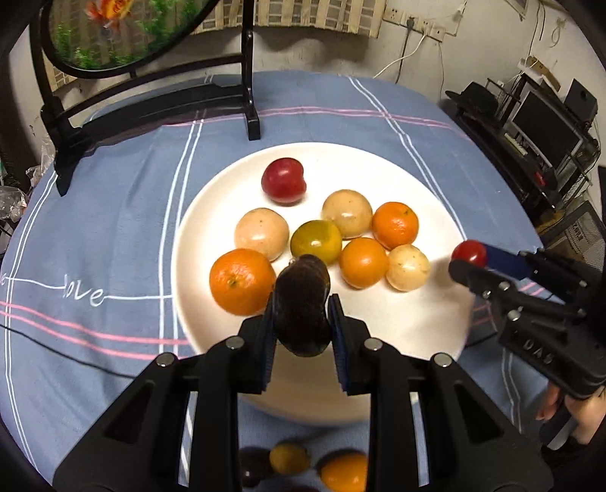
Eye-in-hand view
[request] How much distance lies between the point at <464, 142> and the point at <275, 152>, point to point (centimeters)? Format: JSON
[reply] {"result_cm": 37.7}
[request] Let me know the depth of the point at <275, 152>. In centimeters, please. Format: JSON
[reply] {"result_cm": 22.4}
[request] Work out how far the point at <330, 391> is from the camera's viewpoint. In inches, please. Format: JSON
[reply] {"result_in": 5.2}
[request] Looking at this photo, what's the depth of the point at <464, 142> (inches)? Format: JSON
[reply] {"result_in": 13.5}
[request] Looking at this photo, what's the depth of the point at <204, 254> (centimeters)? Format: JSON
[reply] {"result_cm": 17.3}
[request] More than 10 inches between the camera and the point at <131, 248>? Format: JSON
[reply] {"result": false}
